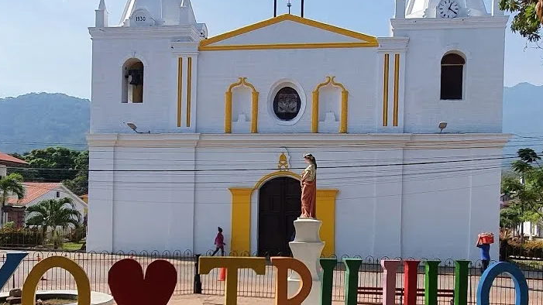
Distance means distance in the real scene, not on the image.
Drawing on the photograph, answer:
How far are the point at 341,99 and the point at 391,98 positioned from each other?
173 centimetres

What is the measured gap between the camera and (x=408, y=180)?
24868mm

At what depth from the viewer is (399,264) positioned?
966 centimetres

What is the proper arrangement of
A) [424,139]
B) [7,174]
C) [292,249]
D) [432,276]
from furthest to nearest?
[7,174] → [424,139] → [292,249] → [432,276]

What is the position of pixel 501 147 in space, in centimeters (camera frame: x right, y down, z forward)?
(762, -17, 2417)

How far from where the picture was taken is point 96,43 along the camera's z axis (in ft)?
88.7

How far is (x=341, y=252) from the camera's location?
989 inches

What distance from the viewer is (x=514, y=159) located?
28.5 m

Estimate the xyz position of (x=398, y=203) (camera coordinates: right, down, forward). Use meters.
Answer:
(4.30, 1.74, 24.79)

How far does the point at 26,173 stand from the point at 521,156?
55.1 metres

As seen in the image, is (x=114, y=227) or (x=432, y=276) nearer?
(x=432, y=276)

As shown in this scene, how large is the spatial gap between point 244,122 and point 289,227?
404cm

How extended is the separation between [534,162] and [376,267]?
404 inches

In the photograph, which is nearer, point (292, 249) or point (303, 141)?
point (292, 249)

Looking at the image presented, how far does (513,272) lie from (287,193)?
52.4ft

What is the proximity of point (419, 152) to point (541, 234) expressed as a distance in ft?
138

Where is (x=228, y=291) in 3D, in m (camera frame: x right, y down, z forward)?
(-0.54, 1.71, 9.07)

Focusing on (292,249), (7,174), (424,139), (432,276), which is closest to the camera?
(432,276)

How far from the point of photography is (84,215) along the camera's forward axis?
49578mm

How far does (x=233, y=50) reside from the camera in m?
26.1

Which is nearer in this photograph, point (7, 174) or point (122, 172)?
point (122, 172)

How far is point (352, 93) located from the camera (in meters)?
25.4

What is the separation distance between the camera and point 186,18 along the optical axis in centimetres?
2666
